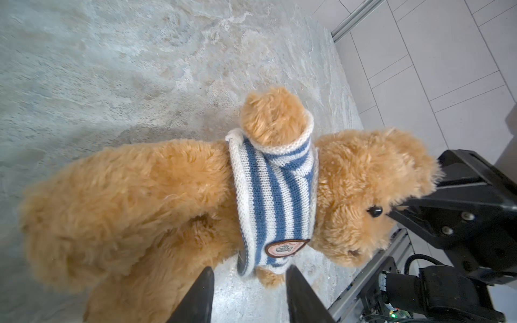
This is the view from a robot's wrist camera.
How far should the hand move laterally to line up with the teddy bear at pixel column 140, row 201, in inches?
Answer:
Left 2.3 in
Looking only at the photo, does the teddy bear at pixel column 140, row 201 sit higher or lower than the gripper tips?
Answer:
Higher
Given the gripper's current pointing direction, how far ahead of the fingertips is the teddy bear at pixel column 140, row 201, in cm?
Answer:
~1.9 cm
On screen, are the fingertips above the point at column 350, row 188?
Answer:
No
